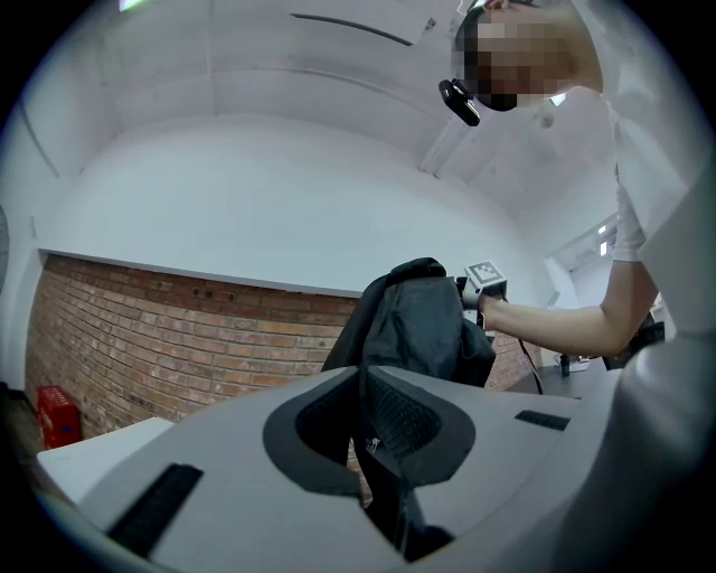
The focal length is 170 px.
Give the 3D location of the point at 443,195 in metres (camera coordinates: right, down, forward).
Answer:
(0.808, -0.869, 1.407)

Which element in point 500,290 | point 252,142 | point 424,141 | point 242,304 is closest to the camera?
point 500,290

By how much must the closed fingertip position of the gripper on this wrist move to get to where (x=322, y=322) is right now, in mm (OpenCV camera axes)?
(-182, 125, 677)

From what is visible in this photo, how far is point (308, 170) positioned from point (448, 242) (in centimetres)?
110.1

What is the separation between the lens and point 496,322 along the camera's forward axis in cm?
24.8

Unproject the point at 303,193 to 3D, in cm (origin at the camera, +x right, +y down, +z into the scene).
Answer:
(-32.1, -53.9, 88.1)

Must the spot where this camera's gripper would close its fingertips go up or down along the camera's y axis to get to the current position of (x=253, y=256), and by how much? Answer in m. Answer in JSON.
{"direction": "up", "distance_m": 0.181}

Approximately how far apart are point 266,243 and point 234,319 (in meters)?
0.381

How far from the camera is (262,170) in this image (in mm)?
847

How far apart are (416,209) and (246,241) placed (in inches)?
43.98

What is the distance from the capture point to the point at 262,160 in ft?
2.868

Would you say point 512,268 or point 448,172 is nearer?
point 512,268

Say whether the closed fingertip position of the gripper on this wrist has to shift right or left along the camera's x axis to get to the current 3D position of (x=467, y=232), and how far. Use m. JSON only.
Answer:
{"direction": "right", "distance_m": 0.949}

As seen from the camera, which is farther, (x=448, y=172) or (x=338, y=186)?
(x=448, y=172)

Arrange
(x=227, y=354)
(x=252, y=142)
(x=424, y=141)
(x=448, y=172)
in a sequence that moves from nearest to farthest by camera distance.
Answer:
(x=227, y=354), (x=252, y=142), (x=424, y=141), (x=448, y=172)

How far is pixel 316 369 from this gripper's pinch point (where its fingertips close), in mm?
701

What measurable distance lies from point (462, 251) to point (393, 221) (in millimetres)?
622

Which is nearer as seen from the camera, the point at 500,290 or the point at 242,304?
the point at 500,290

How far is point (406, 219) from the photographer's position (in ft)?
3.521

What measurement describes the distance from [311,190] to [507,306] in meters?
1.047

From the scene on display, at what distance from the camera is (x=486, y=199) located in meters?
1.876

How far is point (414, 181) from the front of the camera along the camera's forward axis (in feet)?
4.302

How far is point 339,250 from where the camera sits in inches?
32.40

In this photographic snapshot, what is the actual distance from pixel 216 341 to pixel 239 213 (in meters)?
0.630

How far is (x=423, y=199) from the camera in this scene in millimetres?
1244

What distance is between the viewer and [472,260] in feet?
3.913

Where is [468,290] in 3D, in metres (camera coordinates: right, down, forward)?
(0.198, 0.008, 0.276)
